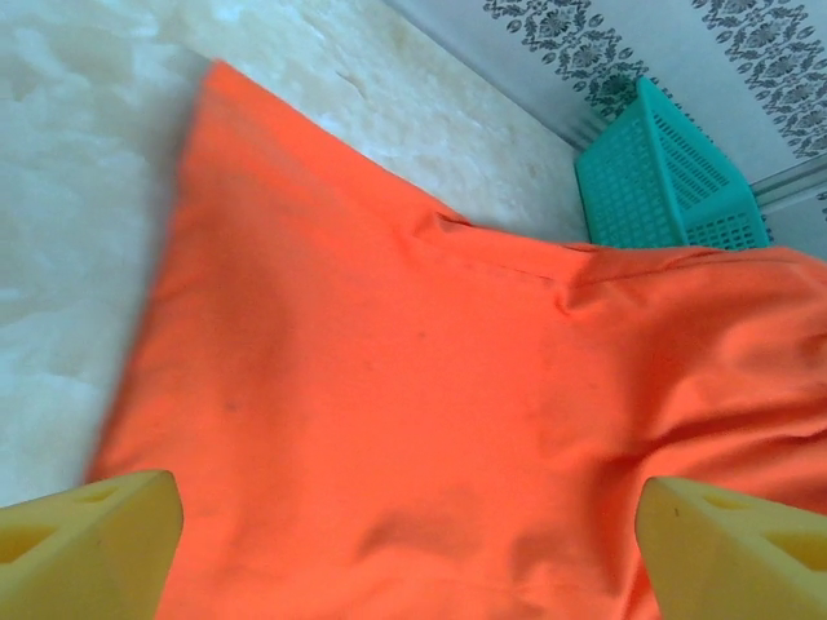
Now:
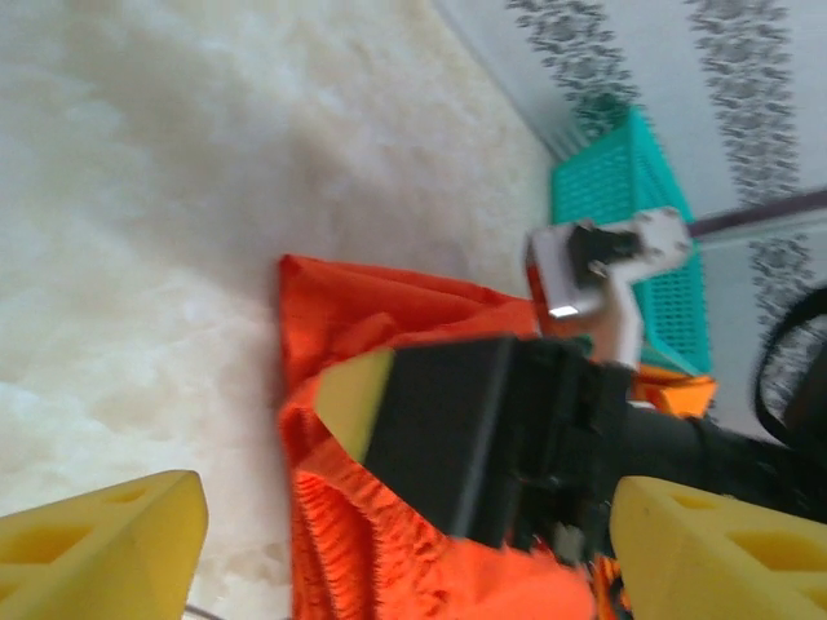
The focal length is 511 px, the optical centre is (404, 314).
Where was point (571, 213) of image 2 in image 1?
[600, 195]
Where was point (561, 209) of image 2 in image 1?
[589, 194]
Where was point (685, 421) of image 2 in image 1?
moved
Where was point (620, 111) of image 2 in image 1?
[633, 89]
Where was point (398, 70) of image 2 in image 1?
[393, 91]
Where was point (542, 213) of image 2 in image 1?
[570, 202]
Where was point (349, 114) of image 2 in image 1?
[348, 134]
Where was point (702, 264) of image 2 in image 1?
[768, 228]
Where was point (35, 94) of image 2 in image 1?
[73, 152]
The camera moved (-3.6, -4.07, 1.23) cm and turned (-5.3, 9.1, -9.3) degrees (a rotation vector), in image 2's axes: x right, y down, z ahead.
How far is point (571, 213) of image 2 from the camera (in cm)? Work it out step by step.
Same point in image 1: (600, 195)
Lens distortion: small
With the camera's turn undone = (600, 195) rotated by (5.3, -9.1, 9.3) degrees = (535, 178)
Shift in x = 535 − 571 = -36 px
Pixels from centre = 535 − 404 = 131 px
Depth = (focal length × move right − pixels from centre × move ahead) ÷ shift = (511 × (-3.6) − 131 × 1.23) ÷ (-36) = (-1839.6 − 161.13) ÷ (-36) = -2000.73 ÷ (-36) = 55.6 cm
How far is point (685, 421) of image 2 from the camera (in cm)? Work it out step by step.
Same point in image 1: it moved, so can't triangulate
Depth ≈ 17.6 cm
